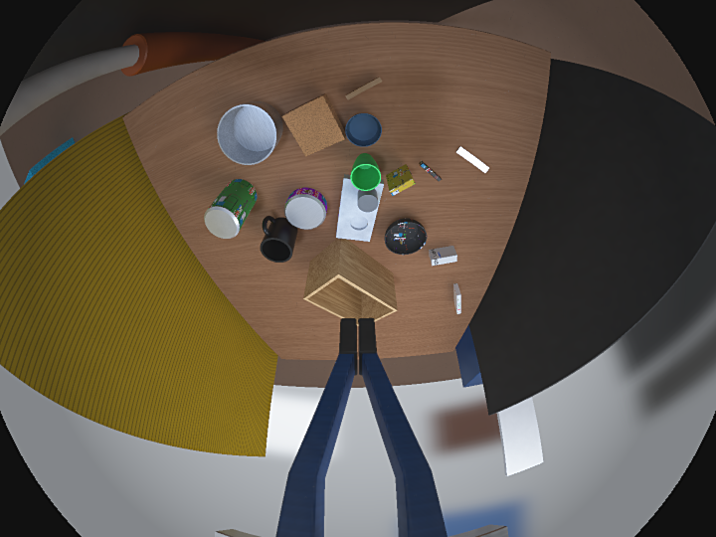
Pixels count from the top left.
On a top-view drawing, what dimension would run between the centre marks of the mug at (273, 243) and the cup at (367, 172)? About 0.241m.
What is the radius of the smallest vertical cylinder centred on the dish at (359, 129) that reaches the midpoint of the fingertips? About 0.011m.
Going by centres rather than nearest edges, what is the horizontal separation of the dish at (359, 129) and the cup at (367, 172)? About 0.065m.
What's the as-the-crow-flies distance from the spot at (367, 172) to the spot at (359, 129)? About 0.080m.
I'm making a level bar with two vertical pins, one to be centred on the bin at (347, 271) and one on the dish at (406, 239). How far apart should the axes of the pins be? About 0.170m.
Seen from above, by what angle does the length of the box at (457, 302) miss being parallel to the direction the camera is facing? About 20°.
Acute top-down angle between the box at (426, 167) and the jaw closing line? About 36°.
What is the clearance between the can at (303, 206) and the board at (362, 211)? About 0.025m.
